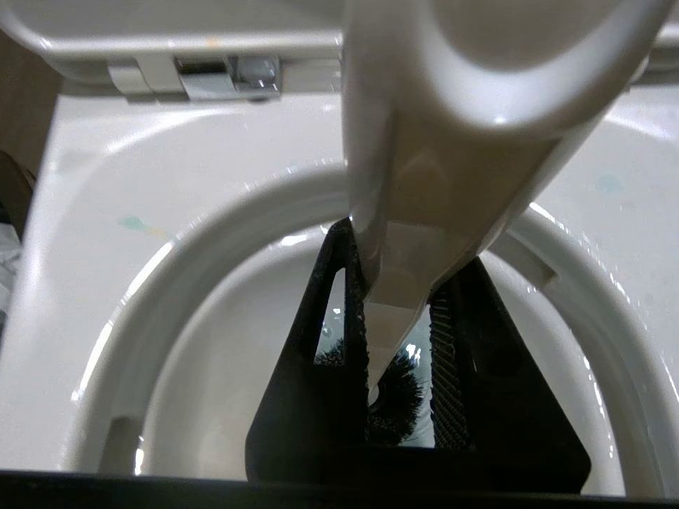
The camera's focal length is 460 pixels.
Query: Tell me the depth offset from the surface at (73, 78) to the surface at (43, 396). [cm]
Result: Approx. -6.5 cm
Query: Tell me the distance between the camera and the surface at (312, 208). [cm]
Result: Approx. 28.6 cm
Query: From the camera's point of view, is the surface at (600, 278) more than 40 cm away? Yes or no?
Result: No
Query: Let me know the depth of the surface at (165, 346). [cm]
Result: Approx. 27.6 cm
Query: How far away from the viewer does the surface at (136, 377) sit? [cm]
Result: Approx. 25.5 cm
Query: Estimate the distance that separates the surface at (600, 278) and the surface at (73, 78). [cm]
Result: Approx. 32.7 cm
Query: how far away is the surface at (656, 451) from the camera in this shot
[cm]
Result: Approx. 22.2 cm
